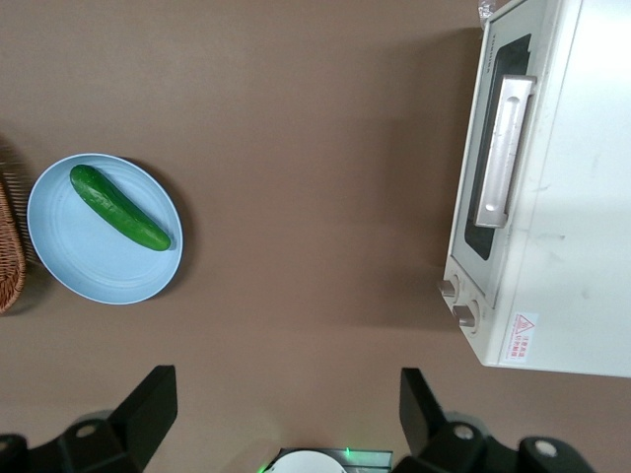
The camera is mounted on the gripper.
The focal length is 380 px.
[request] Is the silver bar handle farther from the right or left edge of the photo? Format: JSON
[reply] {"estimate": "left"}
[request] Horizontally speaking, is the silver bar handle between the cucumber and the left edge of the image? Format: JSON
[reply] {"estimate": "no"}
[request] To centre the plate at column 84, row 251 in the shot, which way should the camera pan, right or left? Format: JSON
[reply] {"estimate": "left"}
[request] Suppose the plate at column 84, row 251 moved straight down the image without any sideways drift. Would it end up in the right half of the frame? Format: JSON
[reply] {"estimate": "no"}
